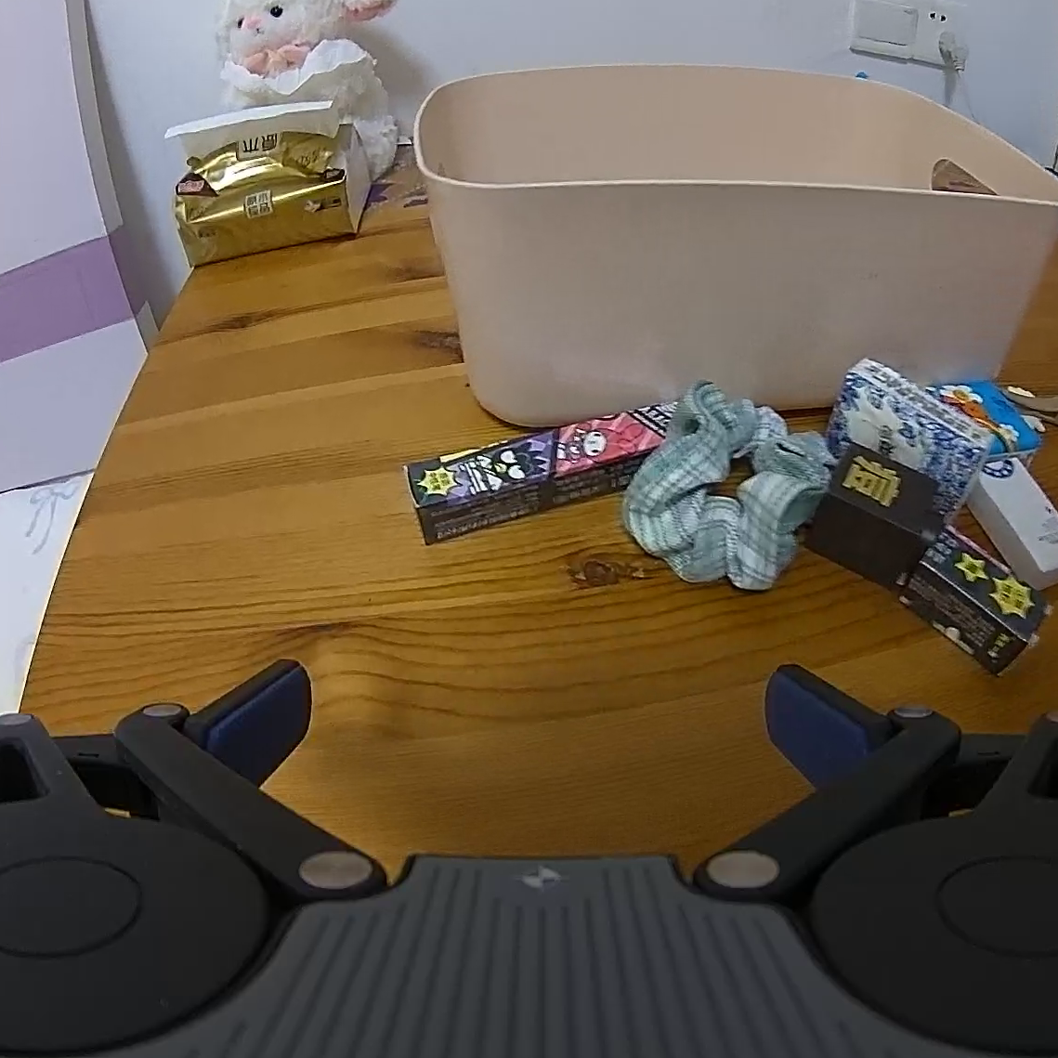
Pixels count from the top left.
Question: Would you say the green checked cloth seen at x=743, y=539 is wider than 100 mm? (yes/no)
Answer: No

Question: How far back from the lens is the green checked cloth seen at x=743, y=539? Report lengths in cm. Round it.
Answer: 23 cm

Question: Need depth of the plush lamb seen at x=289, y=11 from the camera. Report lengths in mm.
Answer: 429 mm

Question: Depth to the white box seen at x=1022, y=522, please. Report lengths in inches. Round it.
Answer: 9 in

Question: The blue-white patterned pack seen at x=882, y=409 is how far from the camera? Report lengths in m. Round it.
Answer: 0.25 m

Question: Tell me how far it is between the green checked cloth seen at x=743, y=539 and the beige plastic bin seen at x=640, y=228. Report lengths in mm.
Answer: 110 mm

